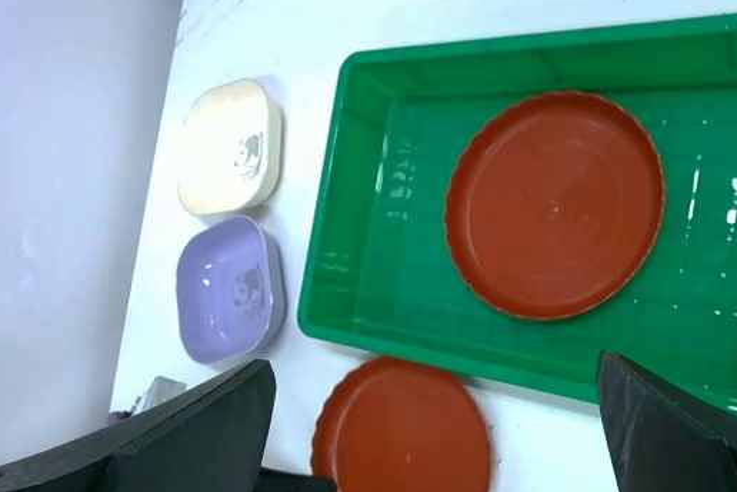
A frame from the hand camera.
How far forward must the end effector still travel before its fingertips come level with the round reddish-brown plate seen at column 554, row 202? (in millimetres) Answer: 251 millimetres
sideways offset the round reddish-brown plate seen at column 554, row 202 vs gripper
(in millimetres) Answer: Right by 84 millimetres
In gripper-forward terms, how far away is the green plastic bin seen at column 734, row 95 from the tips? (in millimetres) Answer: 268 millimetres
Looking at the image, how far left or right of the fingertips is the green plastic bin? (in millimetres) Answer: Right by 198 millimetres
